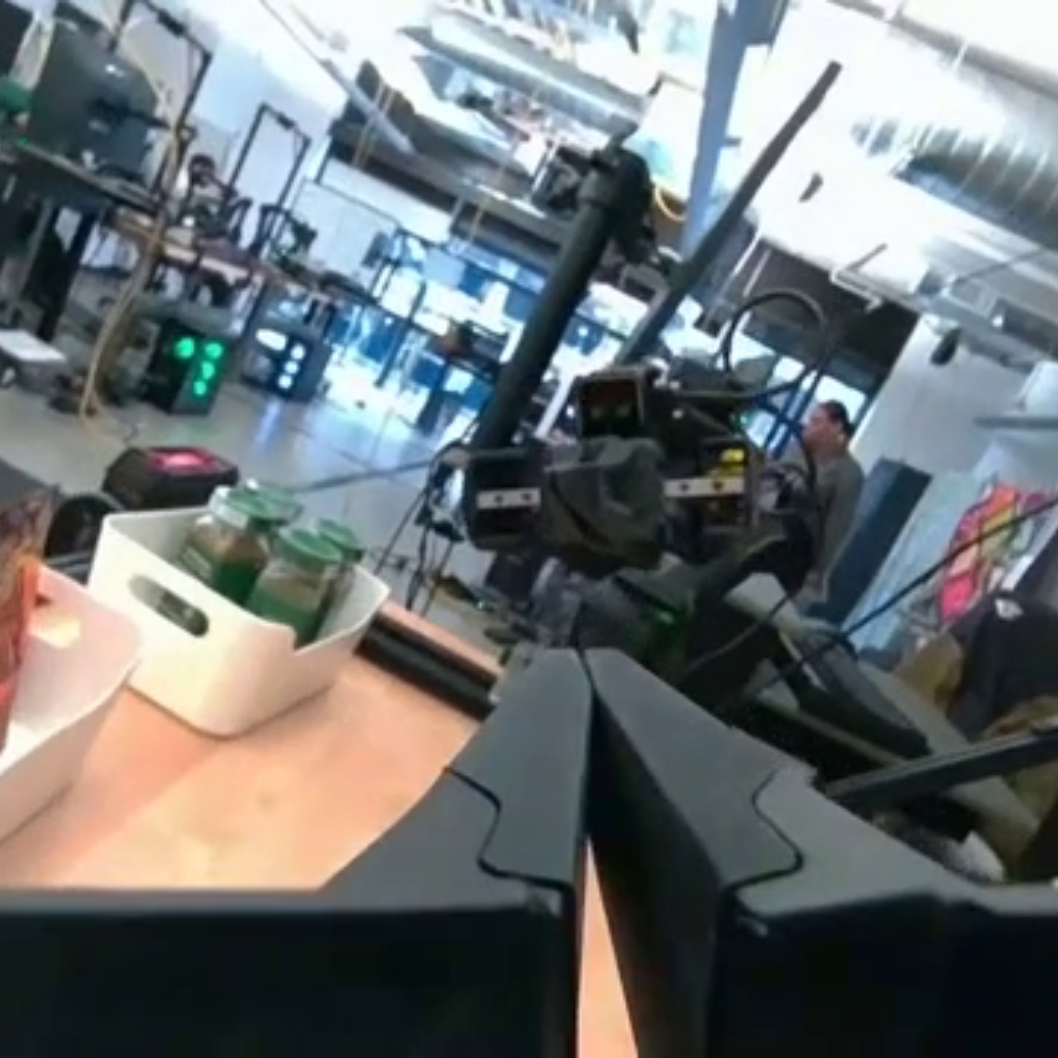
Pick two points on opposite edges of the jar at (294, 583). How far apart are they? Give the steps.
Physical size ~ 4.4 cm
Opposite edges: (265, 569), (329, 599)
Size in the image = sqrt((329 - 265)**2 + (599 - 569)**2) = 71 px
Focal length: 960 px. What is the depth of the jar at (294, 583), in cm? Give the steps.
Distance = focal length * physical size / size in the image = 960 * 4.4 / 71 = 59.5 cm
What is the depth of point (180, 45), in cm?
455.0
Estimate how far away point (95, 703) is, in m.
0.42
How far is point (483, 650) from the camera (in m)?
0.92
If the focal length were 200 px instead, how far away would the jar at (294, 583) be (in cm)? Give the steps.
Distance = focal length * physical size / size in the image = 200 * 4.4 / 71 = 12.4 cm
